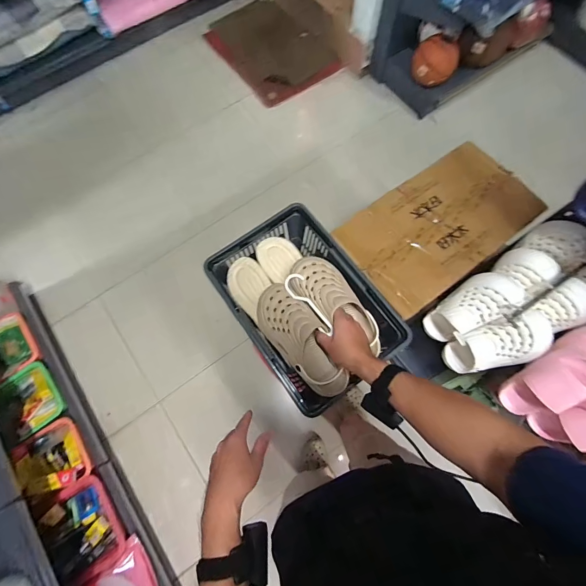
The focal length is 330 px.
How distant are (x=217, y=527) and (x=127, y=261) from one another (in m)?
1.836

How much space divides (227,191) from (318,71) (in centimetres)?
99.1

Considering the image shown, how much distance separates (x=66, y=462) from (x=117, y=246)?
1166 millimetres

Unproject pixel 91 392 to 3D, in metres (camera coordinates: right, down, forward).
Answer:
(-0.912, 0.452, 1.475)

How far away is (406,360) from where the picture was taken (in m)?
1.365

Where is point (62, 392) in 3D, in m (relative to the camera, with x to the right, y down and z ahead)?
(-0.928, 0.401, 1.309)

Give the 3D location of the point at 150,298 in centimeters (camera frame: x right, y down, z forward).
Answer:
(-67.8, 2.8, 155.1)

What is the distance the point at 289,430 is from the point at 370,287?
0.867 metres

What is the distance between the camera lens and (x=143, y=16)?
6.526 ft

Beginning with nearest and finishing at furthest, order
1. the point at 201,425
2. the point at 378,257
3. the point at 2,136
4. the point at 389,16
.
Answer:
the point at 378,257 < the point at 201,425 < the point at 389,16 < the point at 2,136

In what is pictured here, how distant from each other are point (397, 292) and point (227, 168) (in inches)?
63.87

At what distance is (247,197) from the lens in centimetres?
214.3

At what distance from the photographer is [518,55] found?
1.987 m

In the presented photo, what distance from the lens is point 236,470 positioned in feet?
1.576

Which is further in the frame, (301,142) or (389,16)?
(301,142)

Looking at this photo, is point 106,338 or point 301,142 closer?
point 106,338

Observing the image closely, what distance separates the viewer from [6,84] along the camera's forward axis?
6.233ft

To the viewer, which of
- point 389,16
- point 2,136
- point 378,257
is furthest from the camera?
point 2,136

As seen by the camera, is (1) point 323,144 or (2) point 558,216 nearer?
(2) point 558,216

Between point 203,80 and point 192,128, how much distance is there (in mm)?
321

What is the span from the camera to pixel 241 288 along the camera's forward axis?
34.96 inches

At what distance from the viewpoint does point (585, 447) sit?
701 mm

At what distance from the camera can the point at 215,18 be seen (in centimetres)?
218.6
